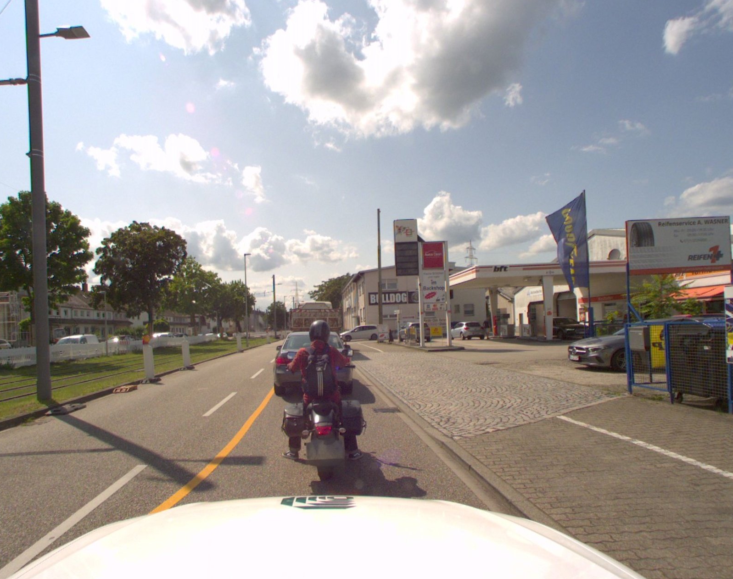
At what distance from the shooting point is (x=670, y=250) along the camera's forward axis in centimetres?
913

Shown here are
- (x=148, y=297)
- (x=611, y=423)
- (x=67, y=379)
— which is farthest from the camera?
(x=148, y=297)

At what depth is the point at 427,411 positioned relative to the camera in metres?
7.85

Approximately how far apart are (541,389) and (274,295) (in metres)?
62.3

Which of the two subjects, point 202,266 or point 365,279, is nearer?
point 365,279

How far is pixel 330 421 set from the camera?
4.68m

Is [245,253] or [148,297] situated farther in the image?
[245,253]

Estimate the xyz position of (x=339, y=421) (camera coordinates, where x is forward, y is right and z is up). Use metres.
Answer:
(4.58, -0.31, -1.37)

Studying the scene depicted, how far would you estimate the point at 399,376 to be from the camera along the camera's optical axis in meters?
13.1

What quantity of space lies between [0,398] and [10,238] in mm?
16562

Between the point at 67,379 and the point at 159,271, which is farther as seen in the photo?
the point at 159,271

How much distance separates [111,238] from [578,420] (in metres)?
41.5

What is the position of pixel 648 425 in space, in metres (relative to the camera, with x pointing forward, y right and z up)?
(6.24, 3.64, -1.79)

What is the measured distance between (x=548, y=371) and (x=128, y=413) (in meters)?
10.9

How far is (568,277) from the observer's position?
56.5 feet

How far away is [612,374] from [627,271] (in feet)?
13.6

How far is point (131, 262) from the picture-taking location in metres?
39.8

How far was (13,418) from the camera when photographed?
289 inches

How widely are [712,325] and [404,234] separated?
1945cm

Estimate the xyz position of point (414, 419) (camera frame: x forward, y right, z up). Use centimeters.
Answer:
(739, 74, -213)

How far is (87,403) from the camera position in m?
9.61

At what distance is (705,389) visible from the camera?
287 inches

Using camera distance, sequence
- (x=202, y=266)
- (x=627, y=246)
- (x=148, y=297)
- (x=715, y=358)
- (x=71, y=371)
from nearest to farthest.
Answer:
1. (x=715, y=358)
2. (x=627, y=246)
3. (x=71, y=371)
4. (x=148, y=297)
5. (x=202, y=266)
